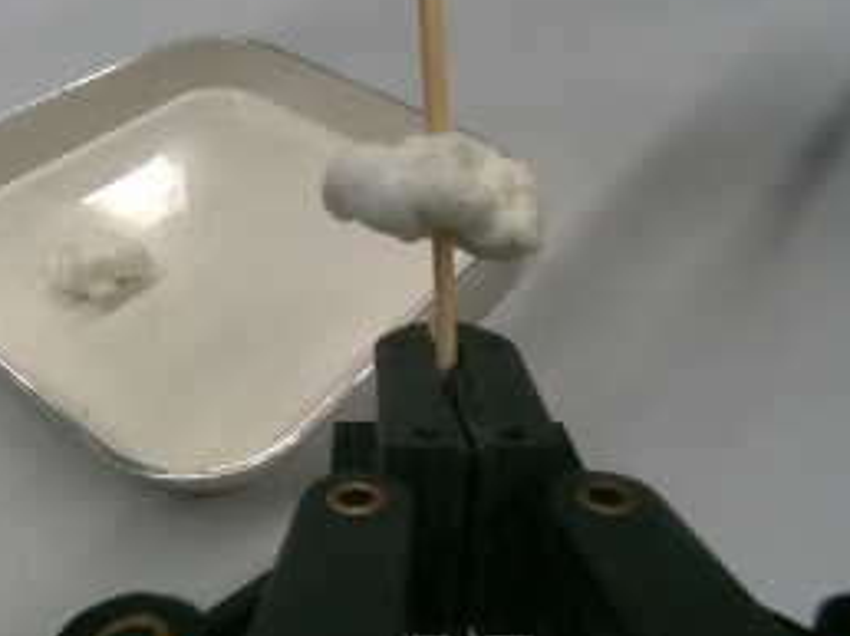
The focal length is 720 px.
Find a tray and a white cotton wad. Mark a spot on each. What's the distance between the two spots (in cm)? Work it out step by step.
Tray: at (192, 370), depth ≈ 18.3 cm
White cotton wad: at (97, 258), depth ≈ 18.7 cm
Difference across the image ≈ 3.9 cm
Depth difference = 18.7 - 18.3 = 0.4 cm
Distance = √(difference across the image² + depth difference²) = √(3.9² + 0.4²) = 3.9 cm
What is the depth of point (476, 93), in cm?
28.6
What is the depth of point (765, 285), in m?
0.219
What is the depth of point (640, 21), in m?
0.339
